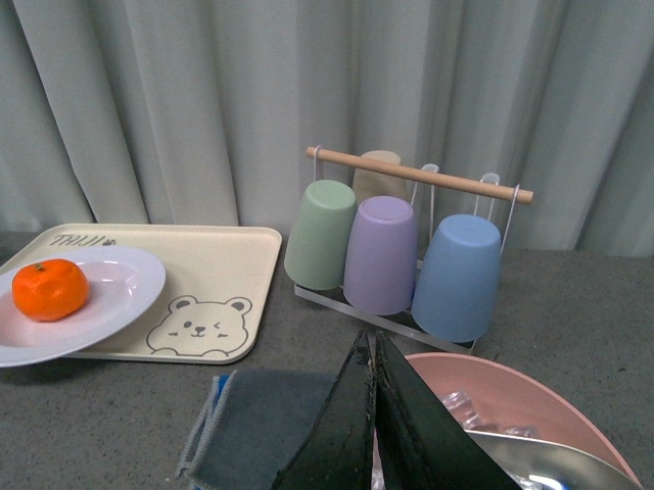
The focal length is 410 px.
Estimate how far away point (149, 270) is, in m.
0.524
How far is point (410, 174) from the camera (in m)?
0.446
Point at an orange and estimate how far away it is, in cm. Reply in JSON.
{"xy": [48, 288], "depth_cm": 45.4}
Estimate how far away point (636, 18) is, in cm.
45.9
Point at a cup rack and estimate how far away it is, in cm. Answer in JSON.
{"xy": [401, 324], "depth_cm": 48.4}
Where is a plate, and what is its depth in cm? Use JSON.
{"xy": [126, 276], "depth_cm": 54.2}
